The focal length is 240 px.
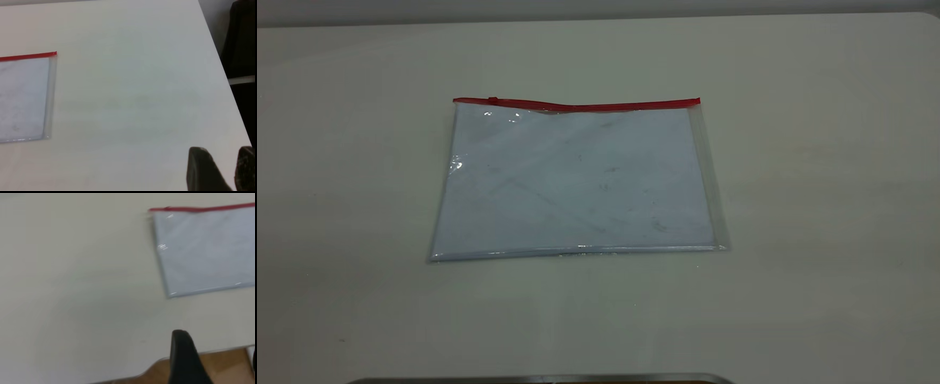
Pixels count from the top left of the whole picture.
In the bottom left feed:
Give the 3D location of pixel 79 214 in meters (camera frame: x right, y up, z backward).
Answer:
(-0.127, 0.192, -0.613)

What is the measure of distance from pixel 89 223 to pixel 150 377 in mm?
384

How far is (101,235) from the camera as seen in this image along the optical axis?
1.928ft

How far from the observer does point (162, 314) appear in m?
0.504

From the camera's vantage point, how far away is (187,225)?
60.5 centimetres

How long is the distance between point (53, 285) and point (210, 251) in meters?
0.364

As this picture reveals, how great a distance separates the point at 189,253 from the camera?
567 mm

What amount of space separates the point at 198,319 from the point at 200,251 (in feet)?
0.548

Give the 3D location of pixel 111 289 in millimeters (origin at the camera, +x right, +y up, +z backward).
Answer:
(-41, 4, -524)

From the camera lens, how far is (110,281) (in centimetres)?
53.3

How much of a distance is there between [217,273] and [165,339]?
19.7 cm

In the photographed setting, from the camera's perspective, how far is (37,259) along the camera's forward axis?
1.799 ft

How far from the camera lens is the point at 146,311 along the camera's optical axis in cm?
50.6

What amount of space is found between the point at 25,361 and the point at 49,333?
62 millimetres

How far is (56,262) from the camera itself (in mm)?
548

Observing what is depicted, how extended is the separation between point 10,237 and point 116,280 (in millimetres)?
269

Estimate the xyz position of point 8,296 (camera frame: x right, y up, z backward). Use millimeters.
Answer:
(-249, -10, -504)

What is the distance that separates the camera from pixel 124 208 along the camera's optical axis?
629 mm
